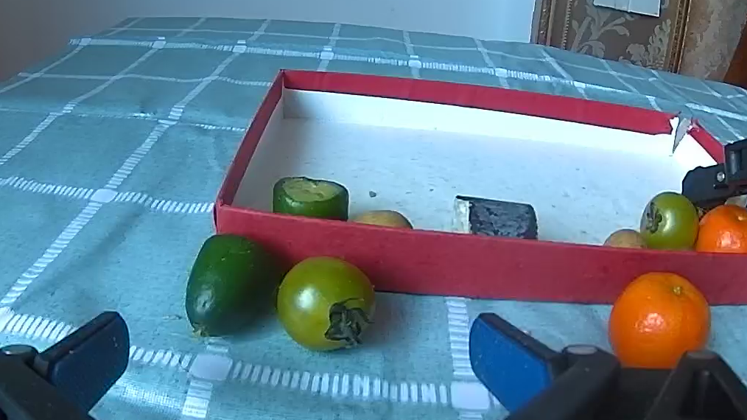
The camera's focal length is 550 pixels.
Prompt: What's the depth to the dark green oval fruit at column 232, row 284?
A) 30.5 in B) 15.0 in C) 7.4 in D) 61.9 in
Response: C

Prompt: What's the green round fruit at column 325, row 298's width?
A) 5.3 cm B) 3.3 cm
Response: B

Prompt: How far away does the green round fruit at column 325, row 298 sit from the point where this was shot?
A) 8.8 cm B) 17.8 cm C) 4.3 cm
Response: B

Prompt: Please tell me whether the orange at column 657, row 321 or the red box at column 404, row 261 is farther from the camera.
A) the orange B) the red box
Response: B

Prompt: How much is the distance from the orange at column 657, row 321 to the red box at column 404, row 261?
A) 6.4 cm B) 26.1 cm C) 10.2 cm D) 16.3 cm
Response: C

